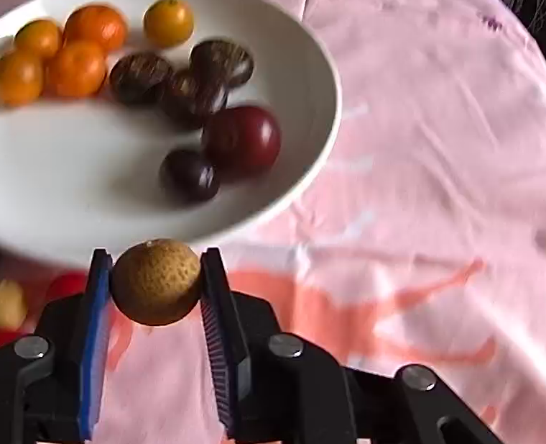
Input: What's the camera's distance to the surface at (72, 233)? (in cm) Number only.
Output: 20.3
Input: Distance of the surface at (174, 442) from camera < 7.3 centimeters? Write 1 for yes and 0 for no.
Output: 0
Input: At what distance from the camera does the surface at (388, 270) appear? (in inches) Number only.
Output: 8.7
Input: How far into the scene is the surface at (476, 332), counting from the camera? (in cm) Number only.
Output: 20.4
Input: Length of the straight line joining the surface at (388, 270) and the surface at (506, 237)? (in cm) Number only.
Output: 8.3
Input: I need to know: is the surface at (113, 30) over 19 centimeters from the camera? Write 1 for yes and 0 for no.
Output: 1
